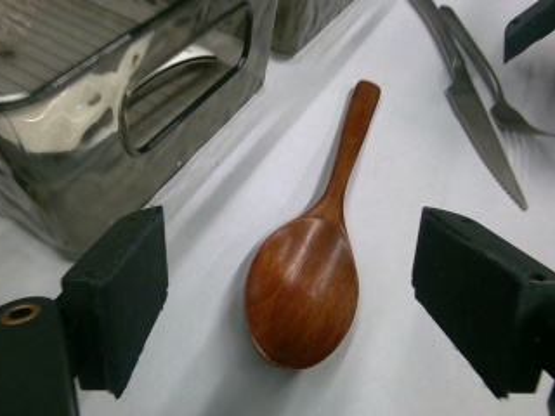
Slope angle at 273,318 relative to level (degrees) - 7 degrees
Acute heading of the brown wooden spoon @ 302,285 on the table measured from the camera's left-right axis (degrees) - 69 degrees
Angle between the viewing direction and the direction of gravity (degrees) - 37 degrees
